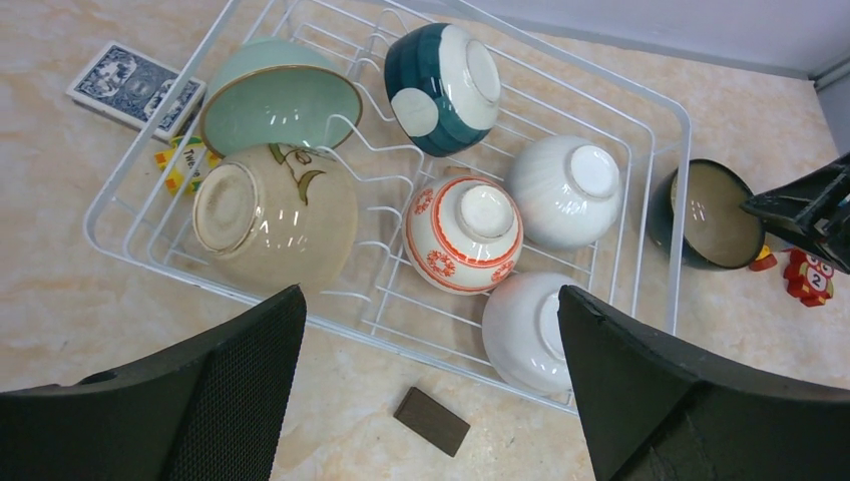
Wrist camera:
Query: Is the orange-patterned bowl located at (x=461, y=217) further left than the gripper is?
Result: nope
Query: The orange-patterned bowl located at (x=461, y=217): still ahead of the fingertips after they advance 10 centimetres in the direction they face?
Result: yep
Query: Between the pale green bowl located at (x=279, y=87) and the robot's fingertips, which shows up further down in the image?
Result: the robot's fingertips
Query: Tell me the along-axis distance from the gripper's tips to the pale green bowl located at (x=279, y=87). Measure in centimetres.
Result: 22.8 centimetres
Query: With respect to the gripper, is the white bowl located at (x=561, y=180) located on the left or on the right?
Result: right
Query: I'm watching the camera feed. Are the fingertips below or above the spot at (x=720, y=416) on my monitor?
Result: above
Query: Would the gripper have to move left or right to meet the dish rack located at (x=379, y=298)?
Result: left
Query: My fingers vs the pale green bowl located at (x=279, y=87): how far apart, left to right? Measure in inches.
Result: 4.7 inches to the left
